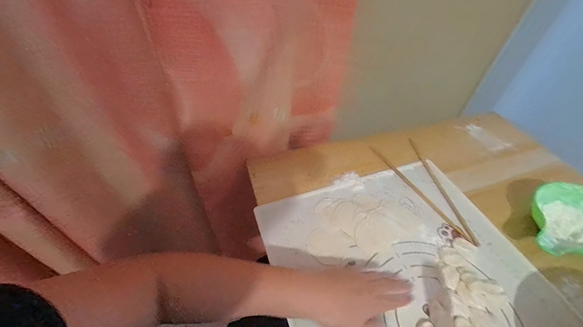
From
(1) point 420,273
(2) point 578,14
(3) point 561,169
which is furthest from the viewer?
(2) point 578,14

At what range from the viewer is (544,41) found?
0.869 m

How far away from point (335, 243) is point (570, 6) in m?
1.067

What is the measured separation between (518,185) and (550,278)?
0.647 feet

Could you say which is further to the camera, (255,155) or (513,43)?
(513,43)

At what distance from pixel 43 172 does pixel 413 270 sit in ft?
2.098

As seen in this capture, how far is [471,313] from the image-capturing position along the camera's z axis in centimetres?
36.8

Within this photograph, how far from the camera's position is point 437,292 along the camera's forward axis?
0.389 m

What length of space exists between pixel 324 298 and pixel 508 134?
651mm

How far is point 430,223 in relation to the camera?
1.552ft

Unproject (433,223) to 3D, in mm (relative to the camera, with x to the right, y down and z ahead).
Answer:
(257, 109, 473)

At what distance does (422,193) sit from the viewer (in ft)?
1.703

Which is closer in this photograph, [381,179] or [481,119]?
[381,179]

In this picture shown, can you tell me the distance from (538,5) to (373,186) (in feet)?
2.922

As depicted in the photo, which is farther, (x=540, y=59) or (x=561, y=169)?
(x=540, y=59)

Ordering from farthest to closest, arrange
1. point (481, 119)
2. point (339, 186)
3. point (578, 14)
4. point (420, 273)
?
point (578, 14) > point (481, 119) > point (339, 186) > point (420, 273)

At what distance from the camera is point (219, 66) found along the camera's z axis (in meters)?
0.374

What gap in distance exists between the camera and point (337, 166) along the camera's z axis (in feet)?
1.873

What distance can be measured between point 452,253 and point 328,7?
472 millimetres

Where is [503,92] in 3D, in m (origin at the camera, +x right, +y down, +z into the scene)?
(0.794, -0.269, 0.982)

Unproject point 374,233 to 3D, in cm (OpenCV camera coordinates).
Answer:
(14.4, 12.1, 45.1)

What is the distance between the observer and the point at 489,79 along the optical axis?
994 mm

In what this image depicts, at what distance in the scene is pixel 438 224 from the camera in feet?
1.550
